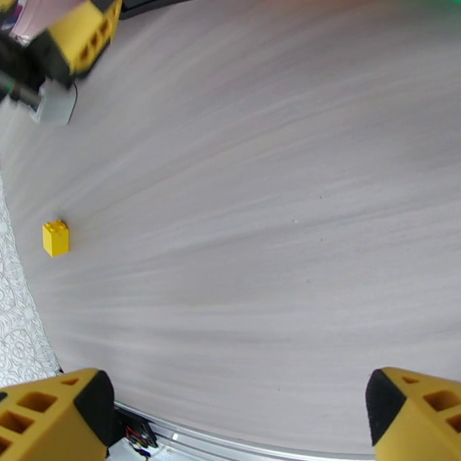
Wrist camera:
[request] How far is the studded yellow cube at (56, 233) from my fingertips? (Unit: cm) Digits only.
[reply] 40.2
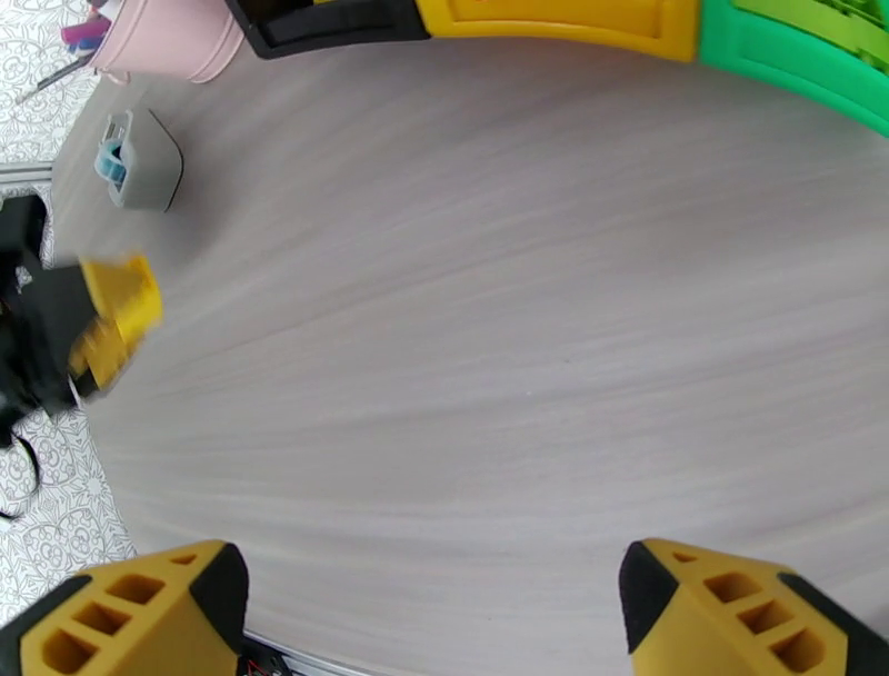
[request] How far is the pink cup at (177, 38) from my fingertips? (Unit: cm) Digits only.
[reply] 34.3
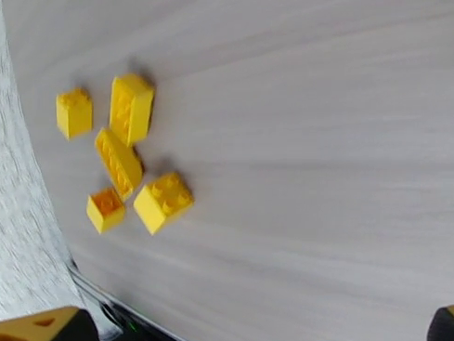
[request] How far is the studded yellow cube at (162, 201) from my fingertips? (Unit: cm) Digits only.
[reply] 22.4
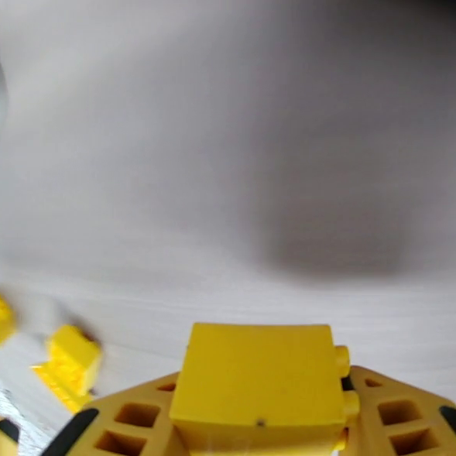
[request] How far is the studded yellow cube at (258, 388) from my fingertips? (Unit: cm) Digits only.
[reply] 2.9
